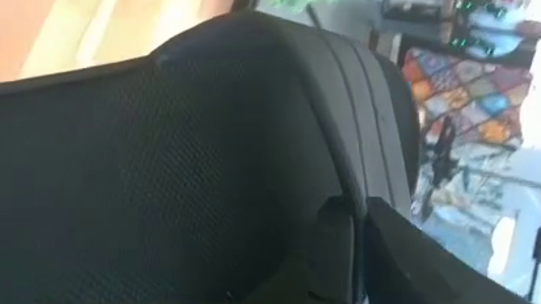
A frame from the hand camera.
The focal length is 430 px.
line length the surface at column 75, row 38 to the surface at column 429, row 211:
3608 mm
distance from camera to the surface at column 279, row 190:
111 mm
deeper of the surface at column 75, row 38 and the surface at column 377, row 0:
The surface at column 377, row 0
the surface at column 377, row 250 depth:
76 mm
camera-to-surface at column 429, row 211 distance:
3557 mm
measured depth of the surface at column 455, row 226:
3485 mm
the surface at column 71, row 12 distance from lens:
319 mm
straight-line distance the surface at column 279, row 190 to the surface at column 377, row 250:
40 mm
